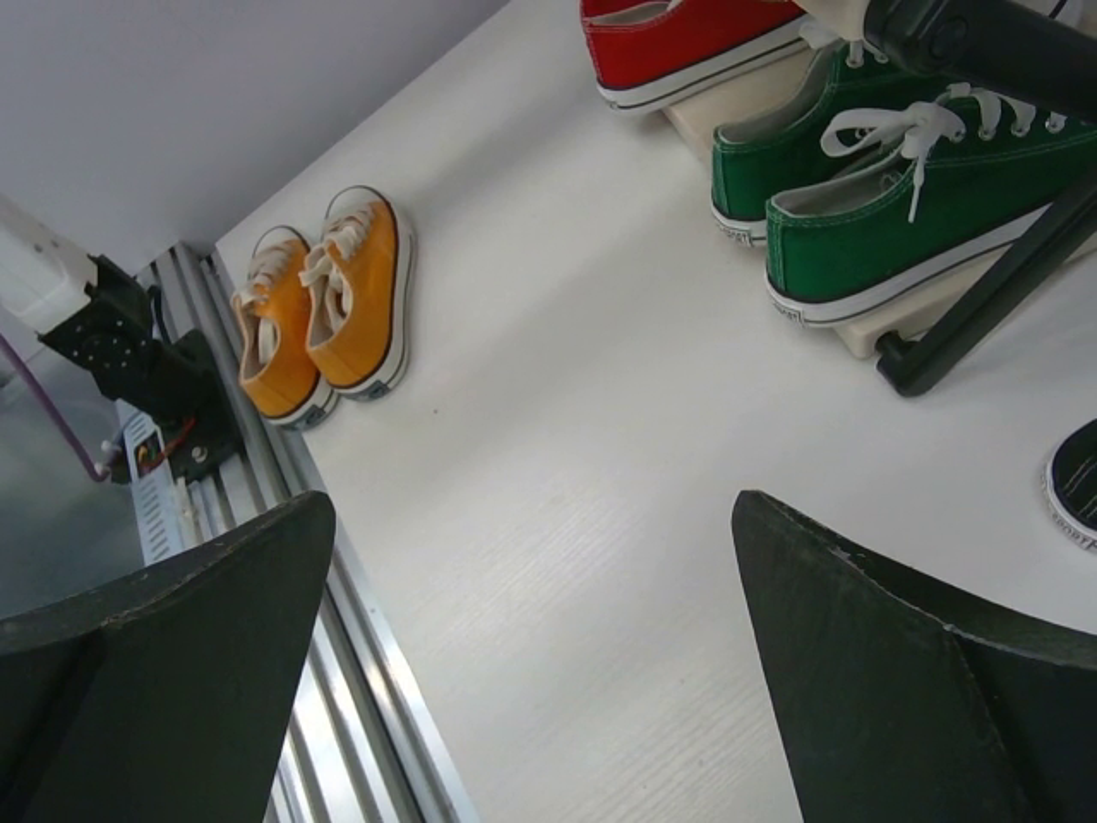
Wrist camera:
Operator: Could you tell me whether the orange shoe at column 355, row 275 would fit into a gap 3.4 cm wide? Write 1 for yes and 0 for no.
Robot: 0
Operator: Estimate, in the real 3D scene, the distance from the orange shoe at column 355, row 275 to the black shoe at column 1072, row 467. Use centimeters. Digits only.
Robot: 48.7
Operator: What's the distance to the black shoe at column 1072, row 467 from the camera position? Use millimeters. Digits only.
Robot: 300
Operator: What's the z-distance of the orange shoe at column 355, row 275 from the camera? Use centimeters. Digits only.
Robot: 54.9
